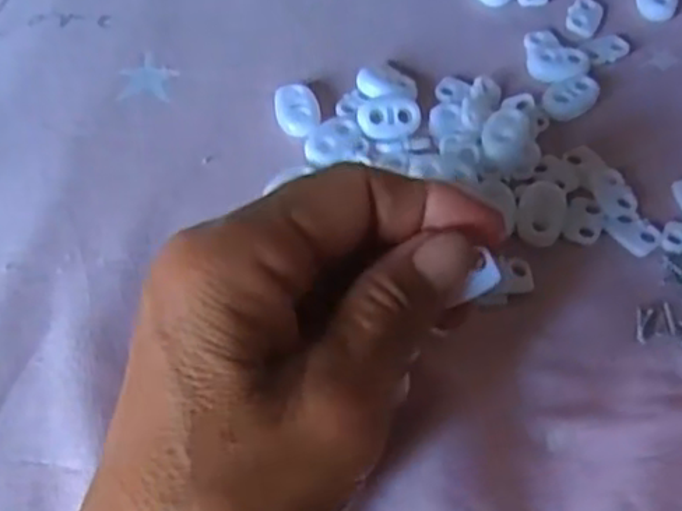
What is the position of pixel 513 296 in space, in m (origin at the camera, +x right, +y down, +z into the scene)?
(0.055, 0.013, 0.271)

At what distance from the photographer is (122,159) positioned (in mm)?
295

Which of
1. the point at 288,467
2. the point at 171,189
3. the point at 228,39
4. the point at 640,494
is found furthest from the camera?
the point at 228,39

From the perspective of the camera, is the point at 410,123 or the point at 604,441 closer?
the point at 604,441

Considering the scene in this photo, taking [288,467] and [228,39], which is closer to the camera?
[288,467]

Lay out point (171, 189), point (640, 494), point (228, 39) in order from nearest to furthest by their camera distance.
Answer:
point (640, 494), point (171, 189), point (228, 39)

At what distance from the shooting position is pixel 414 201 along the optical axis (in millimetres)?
215

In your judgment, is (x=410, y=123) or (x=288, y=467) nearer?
(x=288, y=467)

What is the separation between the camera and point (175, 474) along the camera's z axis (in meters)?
0.168

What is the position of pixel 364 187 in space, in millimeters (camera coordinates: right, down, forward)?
(5, -16, 207)

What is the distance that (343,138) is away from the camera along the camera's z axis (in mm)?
298

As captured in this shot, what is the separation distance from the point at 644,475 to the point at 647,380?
0.106 feet

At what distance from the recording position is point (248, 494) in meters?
0.168

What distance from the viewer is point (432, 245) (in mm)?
213

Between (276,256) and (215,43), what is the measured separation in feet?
0.536

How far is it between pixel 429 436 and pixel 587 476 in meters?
0.046

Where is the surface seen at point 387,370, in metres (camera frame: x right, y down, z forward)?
(0.011, 0.027, 0.195)

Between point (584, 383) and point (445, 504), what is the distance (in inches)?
2.38

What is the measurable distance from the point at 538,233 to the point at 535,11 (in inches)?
4.24

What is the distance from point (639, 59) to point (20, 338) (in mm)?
242

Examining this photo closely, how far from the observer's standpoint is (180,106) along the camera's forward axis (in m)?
0.311

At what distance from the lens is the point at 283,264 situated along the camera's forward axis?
7.53 inches

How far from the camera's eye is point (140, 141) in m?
0.300
